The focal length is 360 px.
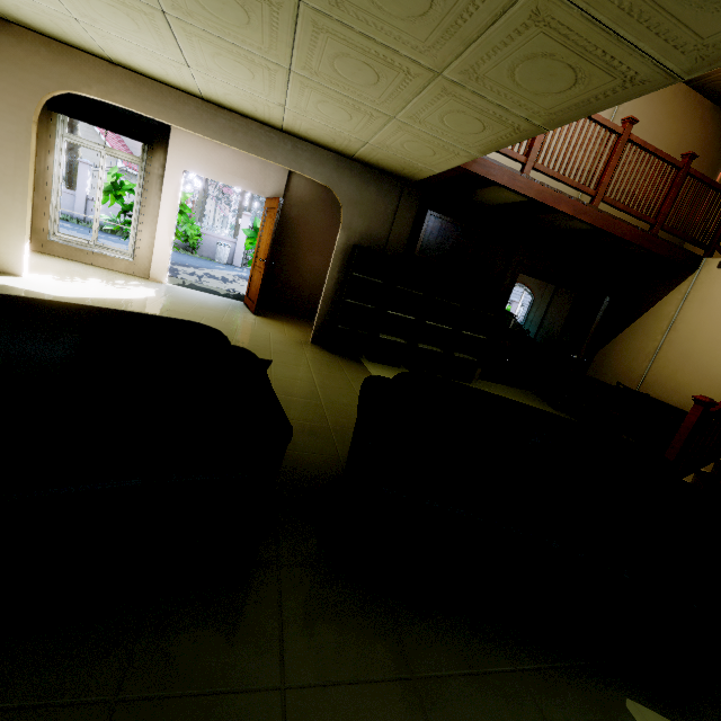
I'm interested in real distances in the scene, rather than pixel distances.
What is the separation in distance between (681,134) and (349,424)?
7.92 metres

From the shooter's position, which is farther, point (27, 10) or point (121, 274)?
point (121, 274)

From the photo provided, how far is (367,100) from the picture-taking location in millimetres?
3256

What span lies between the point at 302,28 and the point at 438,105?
3.79 feet

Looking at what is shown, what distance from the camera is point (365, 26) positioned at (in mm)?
2262

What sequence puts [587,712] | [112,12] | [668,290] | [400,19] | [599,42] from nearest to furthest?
[587,712] < [599,42] < [400,19] < [112,12] < [668,290]

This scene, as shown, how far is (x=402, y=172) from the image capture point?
16.9ft

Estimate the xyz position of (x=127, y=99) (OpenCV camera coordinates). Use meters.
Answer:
(-2.85, -3.20, 4.42)

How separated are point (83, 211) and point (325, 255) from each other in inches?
565

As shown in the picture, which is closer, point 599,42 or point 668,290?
point 599,42

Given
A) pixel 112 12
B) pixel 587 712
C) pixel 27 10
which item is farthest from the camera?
pixel 27 10

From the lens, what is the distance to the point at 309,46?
268cm

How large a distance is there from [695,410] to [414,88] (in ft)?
12.4

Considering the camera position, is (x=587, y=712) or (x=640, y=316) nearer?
(x=587, y=712)

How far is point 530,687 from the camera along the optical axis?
1.48m

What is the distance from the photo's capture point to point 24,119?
425 centimetres

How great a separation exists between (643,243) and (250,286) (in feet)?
21.4

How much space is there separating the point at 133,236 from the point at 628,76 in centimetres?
736

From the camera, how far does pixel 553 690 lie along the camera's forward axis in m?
1.50

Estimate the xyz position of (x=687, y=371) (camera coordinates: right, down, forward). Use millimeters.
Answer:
(4837, 158, 5328)

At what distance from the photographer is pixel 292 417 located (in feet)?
10.4

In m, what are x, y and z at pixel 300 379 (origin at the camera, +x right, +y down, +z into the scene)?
(-0.69, 0.21, 4.14)

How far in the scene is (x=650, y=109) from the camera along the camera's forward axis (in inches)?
239
